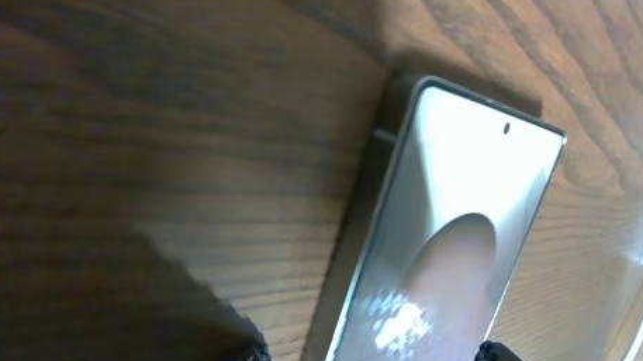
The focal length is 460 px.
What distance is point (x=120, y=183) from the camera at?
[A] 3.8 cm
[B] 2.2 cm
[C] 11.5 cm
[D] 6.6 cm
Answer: D
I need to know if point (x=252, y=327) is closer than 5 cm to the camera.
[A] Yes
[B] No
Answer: B
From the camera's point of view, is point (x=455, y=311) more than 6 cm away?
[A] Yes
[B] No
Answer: A
